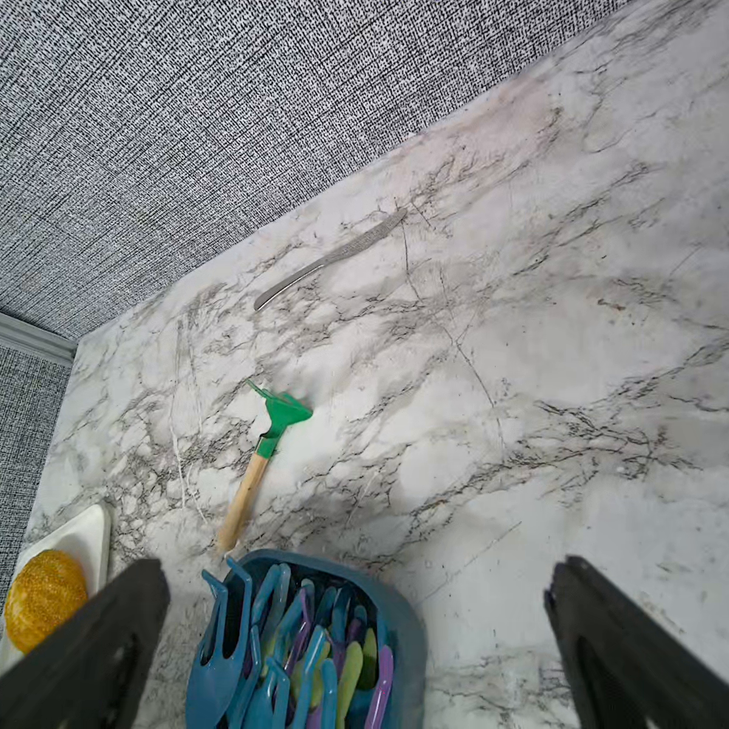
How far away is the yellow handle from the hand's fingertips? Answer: 34.6cm
